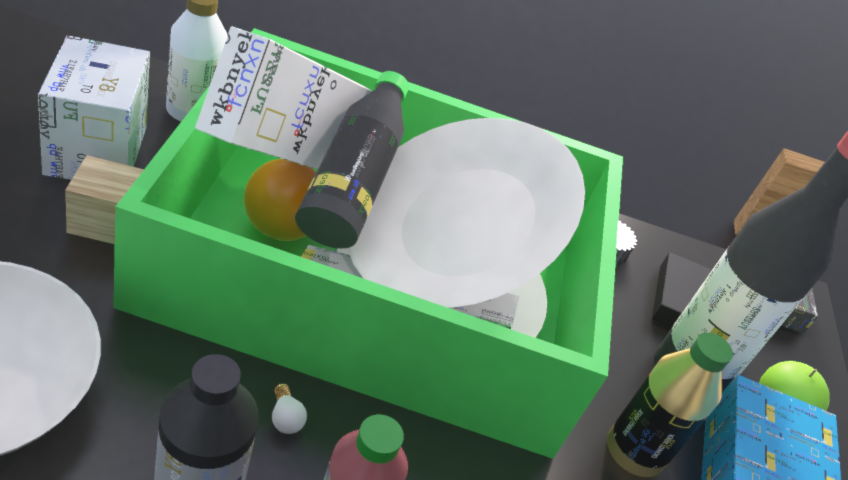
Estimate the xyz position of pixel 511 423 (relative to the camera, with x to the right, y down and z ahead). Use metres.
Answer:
(0.074, 0.155, 0.732)

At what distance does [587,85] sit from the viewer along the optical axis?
9.921 ft

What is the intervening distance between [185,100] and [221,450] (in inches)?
18.84

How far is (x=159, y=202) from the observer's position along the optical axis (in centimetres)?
72.4

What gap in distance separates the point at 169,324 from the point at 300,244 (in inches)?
6.31

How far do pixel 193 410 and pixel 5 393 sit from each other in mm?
204

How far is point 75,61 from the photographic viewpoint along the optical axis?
814mm

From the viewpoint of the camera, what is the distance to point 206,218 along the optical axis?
2.768 feet

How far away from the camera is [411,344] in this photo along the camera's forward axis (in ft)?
2.278

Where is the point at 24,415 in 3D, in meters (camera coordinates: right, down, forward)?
(-0.299, 0.131, 0.649)

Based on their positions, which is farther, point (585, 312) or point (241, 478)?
point (585, 312)

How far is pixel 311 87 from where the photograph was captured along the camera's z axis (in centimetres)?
74.1

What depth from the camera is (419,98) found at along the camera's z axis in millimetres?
884

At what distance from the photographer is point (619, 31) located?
3384mm

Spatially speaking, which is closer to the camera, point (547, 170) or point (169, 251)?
point (169, 251)

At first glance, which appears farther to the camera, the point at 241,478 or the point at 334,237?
the point at 334,237

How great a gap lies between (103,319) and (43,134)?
0.636 feet

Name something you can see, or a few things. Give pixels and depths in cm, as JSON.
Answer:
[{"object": "box", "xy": [92, 105], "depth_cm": 77.9}, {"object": "bottle", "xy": [193, 55], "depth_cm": 88.3}]
